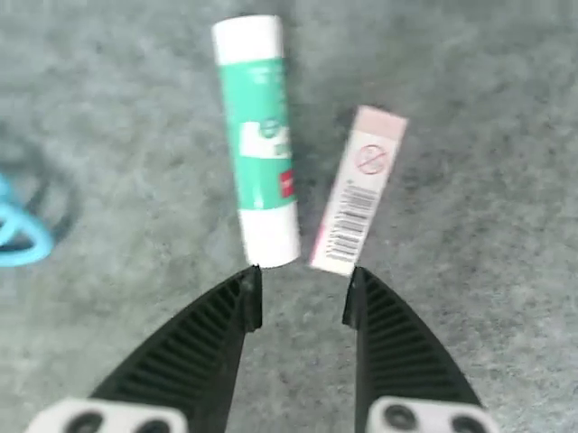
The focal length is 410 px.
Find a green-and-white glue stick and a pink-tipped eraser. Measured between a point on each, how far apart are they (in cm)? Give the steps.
Green-and-white glue stick: pixel (259, 145), depth ≈ 13.5 cm
Pink-tipped eraser: pixel (357, 194), depth ≈ 14.7 cm
Gap across the image ≈ 3.8 cm
Depth gap = 14.7 - 13.5 = 1.2 cm
Distance = sqrt(gap across the image^2 + depth gap^2) = sqrt(3.8^2 + 1.2^2) = 4.0 cm
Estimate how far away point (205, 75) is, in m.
0.145
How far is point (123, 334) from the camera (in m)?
0.176
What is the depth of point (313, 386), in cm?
18.4
